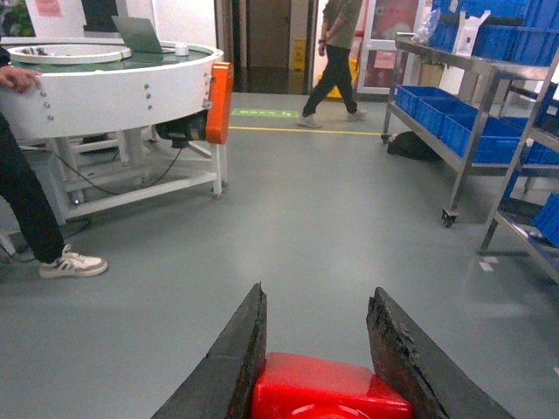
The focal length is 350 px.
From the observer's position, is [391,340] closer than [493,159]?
Yes

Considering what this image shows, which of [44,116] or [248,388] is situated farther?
[44,116]

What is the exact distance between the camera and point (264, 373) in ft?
0.285

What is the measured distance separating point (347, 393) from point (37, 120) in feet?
5.501

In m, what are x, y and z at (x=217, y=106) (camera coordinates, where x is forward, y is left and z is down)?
(1.898, 0.357, -0.613)

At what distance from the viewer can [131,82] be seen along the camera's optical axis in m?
1.485

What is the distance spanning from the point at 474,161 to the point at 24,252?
2.417 m

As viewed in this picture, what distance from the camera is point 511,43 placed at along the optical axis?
77.16 inches

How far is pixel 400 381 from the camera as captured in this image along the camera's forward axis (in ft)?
0.248

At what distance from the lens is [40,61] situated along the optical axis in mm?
1753

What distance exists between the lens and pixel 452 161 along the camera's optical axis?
79.91 inches

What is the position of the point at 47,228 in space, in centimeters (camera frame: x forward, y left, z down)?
(147.3, 98.8, 3.9)

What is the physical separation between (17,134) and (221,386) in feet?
5.583

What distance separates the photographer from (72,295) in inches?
59.68

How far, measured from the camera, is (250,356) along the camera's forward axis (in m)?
0.073

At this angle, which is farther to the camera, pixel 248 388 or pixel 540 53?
pixel 540 53

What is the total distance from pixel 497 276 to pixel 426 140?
41.21 inches

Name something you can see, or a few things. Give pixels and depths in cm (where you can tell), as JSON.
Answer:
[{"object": "grey floor", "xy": [306, 228]}, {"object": "red block", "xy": [327, 389], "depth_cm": 7.2}]
